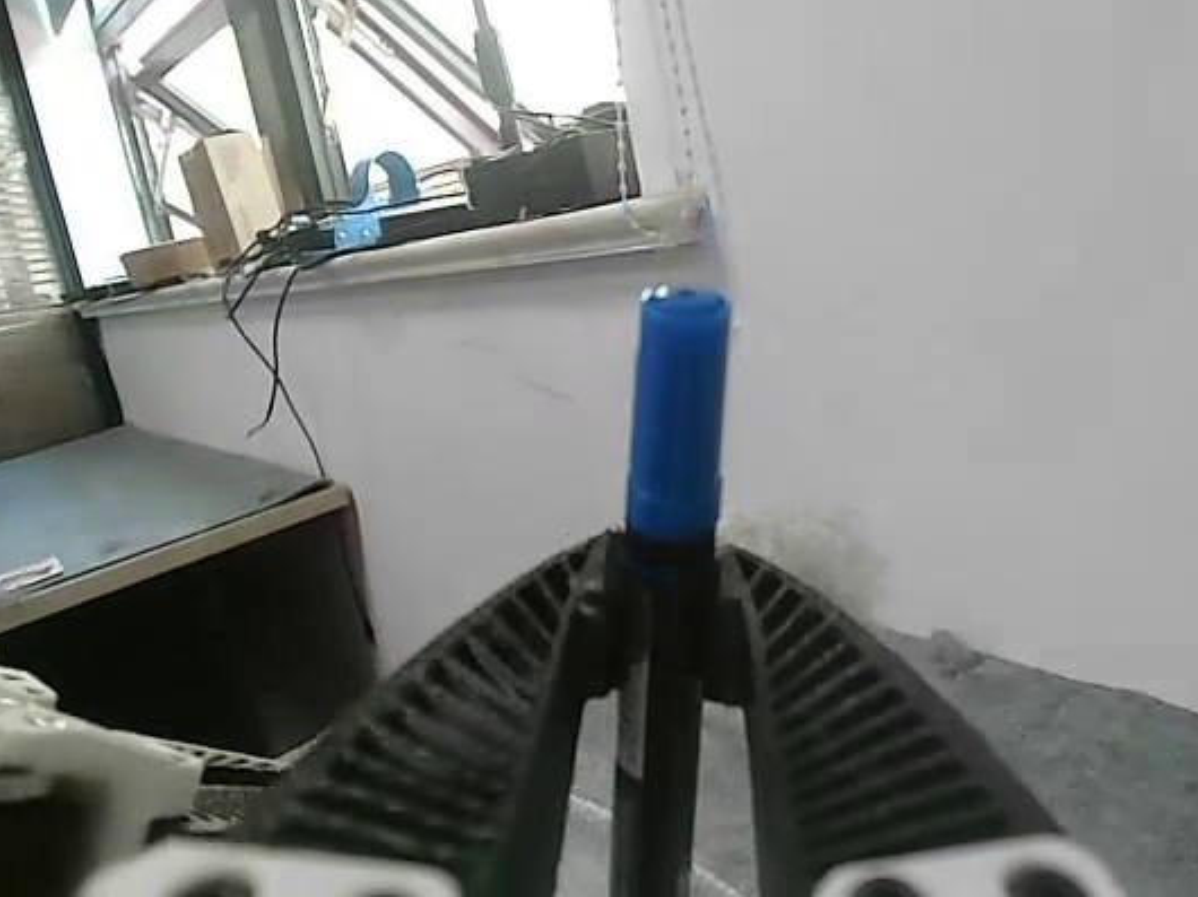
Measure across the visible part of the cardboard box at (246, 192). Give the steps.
Actual size: about 12.7 cm
Edges: (193, 207), (276, 184)
Size in pixels = sqrt((276 - 193)^2 + (207 - 184)^2) = 86 px
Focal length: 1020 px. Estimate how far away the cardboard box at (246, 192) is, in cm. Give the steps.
Distance = focal length * actual size / size in pixels = 1020 * 12.7 / 86 = 150.6 cm
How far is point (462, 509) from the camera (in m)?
1.022
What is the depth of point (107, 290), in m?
2.032
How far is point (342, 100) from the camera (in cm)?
158.7
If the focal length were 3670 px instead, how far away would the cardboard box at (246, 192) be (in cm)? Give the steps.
Distance = focal length * actual size / size in pixels = 3670 * 12.7 / 86 = 542.0 cm
